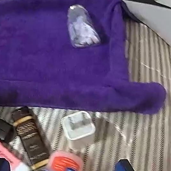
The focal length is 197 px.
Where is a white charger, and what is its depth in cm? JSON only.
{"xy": [78, 131], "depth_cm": 18.1}
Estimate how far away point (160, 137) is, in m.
0.192
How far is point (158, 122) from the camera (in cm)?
20.1
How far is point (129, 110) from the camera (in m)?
0.205
